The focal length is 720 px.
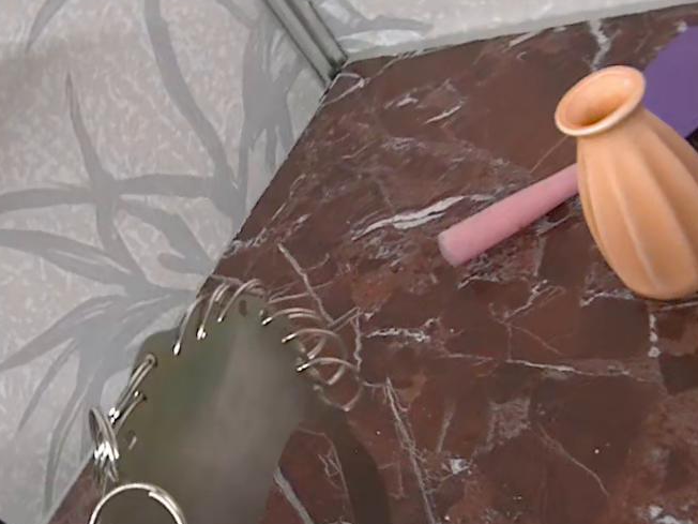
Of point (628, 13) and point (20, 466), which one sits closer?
point (628, 13)

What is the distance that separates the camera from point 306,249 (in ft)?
2.301

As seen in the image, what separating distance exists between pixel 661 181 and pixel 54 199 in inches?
21.73

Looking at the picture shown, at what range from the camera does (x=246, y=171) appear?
34.80 inches

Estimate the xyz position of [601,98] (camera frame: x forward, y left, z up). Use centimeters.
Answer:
(41.3, -11.4, 7.2)

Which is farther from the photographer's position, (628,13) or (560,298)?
(628,13)

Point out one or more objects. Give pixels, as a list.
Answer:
- keyring (218,436)

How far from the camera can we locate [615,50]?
2.084 ft

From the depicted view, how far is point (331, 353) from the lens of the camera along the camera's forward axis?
23.57 inches

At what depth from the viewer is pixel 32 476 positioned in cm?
73.5

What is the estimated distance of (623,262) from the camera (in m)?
0.452

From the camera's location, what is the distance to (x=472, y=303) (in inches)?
21.68

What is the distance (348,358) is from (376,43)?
424mm

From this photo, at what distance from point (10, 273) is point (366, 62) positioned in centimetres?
44.0

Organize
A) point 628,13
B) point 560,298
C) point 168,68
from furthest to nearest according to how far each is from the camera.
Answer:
point 168,68 → point 628,13 → point 560,298

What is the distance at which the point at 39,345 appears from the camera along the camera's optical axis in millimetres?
728

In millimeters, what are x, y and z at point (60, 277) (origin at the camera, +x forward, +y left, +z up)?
(739, 315, -14)

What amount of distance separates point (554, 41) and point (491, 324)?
267 mm
